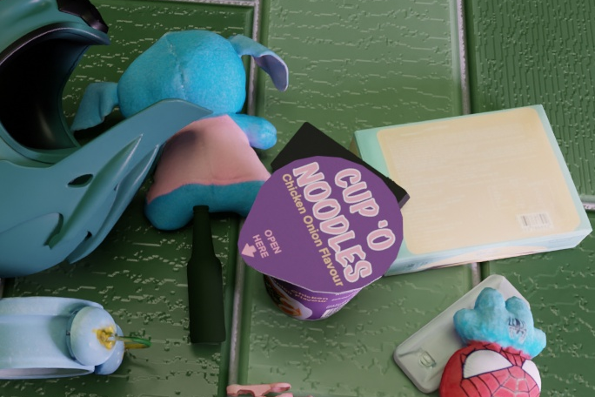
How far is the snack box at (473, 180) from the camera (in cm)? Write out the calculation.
Endpoints: (393, 262), (591, 231)
Physical size ≈ 19.2 cm
Apparent size = sqrt((591 - 393)^2 + (262 - 231)^2) = 200 px
Focal length ≈ 800 px
Distance from the camera = focal length * physical size / apparent size = 800 * 19.2 / 200 = 76.8 cm
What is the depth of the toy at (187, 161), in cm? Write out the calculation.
Endpoints: (72, 130), (276, 130)
Physical size ≈ 19.6 cm
Apparent size = 276 - 72 = 204 px
Distance from the camera = focal length * physical size / apparent size = 800 * 19.6 / 204 = 76.9 cm
